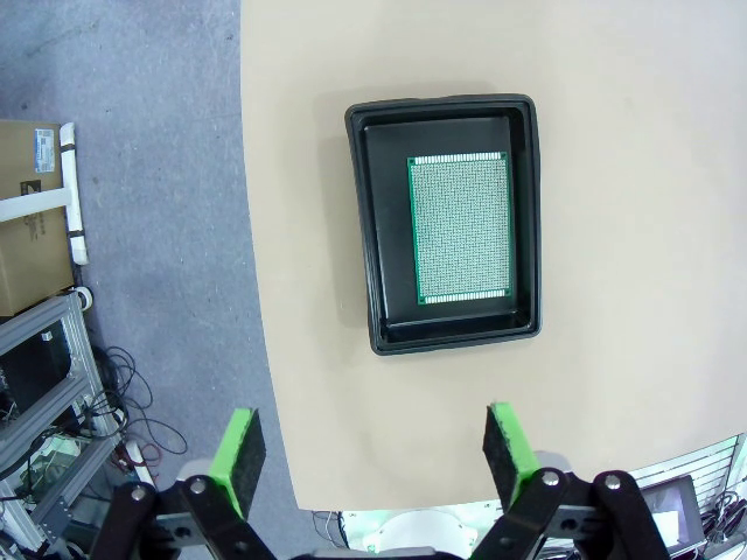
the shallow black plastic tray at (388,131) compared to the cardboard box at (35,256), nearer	shallow black plastic tray
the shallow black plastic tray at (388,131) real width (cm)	13.3
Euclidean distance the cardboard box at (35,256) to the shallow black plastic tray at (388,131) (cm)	127.9
